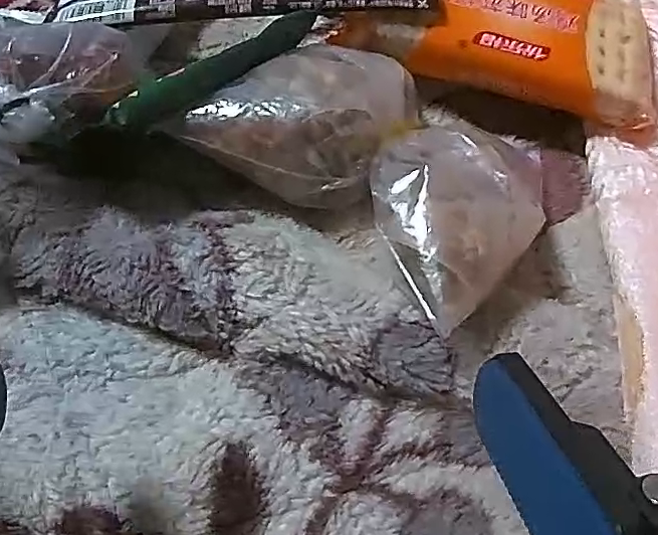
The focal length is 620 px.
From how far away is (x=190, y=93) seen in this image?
0.536 ft

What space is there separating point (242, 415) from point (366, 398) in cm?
3.1

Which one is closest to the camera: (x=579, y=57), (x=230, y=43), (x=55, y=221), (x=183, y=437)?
(x=183, y=437)

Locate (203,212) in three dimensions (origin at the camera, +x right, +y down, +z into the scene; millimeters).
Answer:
(-36, -16, 177)

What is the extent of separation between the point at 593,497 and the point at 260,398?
9.4 cm

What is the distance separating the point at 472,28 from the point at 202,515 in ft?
0.56

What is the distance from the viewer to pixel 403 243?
0.15m

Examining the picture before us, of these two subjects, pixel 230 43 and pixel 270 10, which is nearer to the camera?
pixel 270 10

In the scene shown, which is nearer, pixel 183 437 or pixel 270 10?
pixel 183 437

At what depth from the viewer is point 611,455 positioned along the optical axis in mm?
84

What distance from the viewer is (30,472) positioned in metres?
0.14

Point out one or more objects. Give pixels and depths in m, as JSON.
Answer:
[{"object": "orange cracker pack", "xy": [537, 34], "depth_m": 0.195}]

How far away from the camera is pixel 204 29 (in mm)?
241

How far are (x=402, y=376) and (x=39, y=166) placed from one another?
12.8cm

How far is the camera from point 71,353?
156mm

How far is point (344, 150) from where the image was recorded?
166 mm

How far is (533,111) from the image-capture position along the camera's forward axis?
221 mm

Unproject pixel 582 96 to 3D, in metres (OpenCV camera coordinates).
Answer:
(0.087, -0.055, 0.192)
